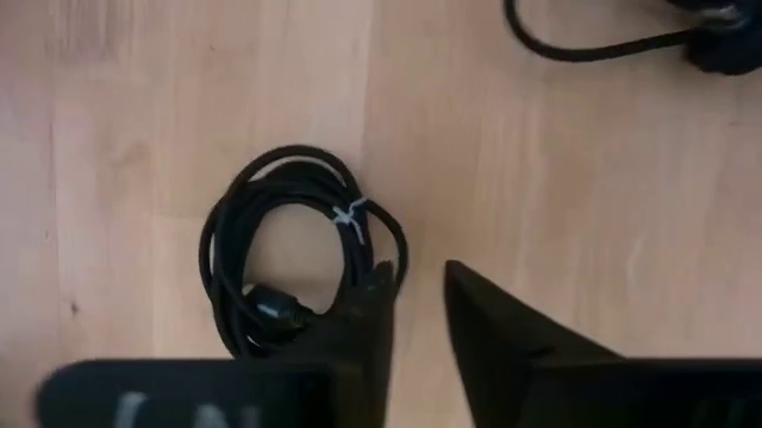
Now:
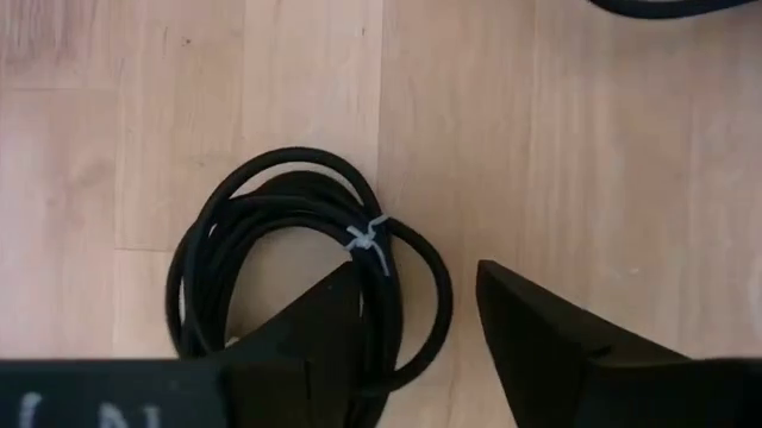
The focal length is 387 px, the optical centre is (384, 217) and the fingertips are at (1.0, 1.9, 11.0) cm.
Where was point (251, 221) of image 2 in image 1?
[262, 200]
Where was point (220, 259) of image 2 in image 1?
[240, 227]
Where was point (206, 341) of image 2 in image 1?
[234, 294]
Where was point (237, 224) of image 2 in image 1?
[252, 201]
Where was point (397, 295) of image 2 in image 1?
[370, 258]
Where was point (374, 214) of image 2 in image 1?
[355, 197]
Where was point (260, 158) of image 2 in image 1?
[270, 153]
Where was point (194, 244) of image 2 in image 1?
[222, 217]
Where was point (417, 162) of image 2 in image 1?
[391, 155]
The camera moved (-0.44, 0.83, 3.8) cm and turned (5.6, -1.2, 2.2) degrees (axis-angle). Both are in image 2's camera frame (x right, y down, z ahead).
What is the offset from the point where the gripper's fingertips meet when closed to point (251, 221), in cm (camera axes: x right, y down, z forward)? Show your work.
Match in image 1: (262, 200)
Lens distortion: small
Corrected for the turn = (262, 200) rotated by (-5.6, 1.2, -2.2) degrees = (271, 242)
Disparity in y = 242 - 221 = 21 px
Pixels from centre = 242 - 217 = 25 px
Depth = (focal length * move down - pixels from centre * move ahead) / disparity = (387 * 0.83 - 25 * 3.8) / 21 = (321.21 - 95) / 21 = 226.21 / 21 = 10.8 cm
Right of the camera = (x - centre x) * depth / focal length = (251 - 384) * 10.8 / 387 = -3.7 cm
Down from the camera = (y - centre y) * depth / focal length = (221 - 217) * 10.8 / 387 = 0.1 cm
Offset = (right, down, depth) - fingertips = (-3.7, 0.1, 10.8) - (1.0, 1.9, 11.0) = (-4.7, -1.8, -0.2) cm
Would the fingertips close on that exact spot? maybe
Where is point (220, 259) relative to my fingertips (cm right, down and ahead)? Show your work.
Match in image 1: (240, 227)
Lens distortion: small
Corrected for the turn = (240, 227) rotated by (-5.6, 1.2, -2.2) degrees = (249, 270)
Disparity in x = 249 - 220 = 29 px
Pixels from centre = 249 - 384 = -135 px
Depth = (focal length * move right - pixels from centre * move ahead) / disparity = (387 * (-0.44) - (-135) * 3.8) / 29 = (-170.28 - (-513)) / 29 = 342.72 / 29 = 11.8 cm
Right of the camera = (x - centre x) * depth / focal length = (220 - 384) * 11.8 / 387 = -5.0 cm
Down from the camera = (y - centre y) * depth / focal length = (259 - 217) * 11.8 / 387 = 1.3 cm
Offset = (right, down, depth) - fingertips = (-5.0, 1.3, 11.8) - (1.0, 1.9, 11.0) = (-6.0, -0.6, 0.8) cm
Would the fingertips close on that exact spot? no
